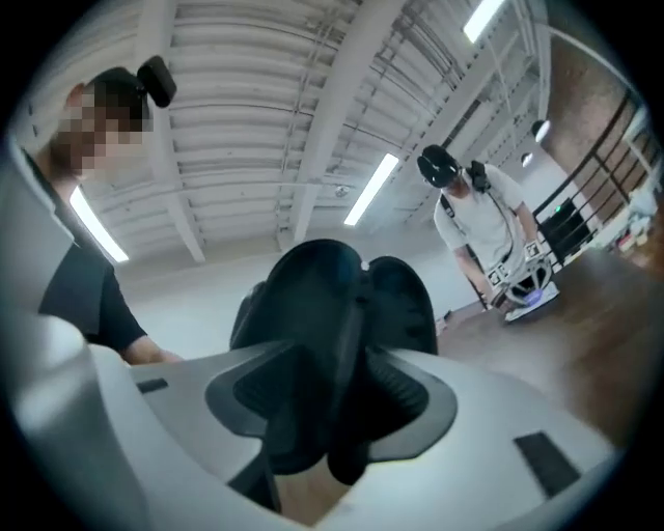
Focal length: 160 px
Operator: From the camera's point of view, is point <198, 247> more than 400 centimeters away?
Robot: Nope.
Operator: From the camera's point of view, is point <204, 187> more than 90 centimeters away?
Robot: Yep.
Operator: From the camera's point of view, is point <220, 170> more than 300 centimeters away?
Robot: Nope.
Operator: From the camera's point of view, is point <312, 176> more than 100 centimeters away?
Robot: Yep.
Operator: From the camera's point of view, is point <371, 142> more than 300 centimeters away?
Robot: Nope.
Operator: From the camera's point of view, is point <406, 158> more than 100 centimeters away?
Robot: Yep.
Operator: Please give distance of point <236, 263> from point <312, 176>. Answer in cm. Answer in a sentence.
Robot: It's about 185 centimeters.
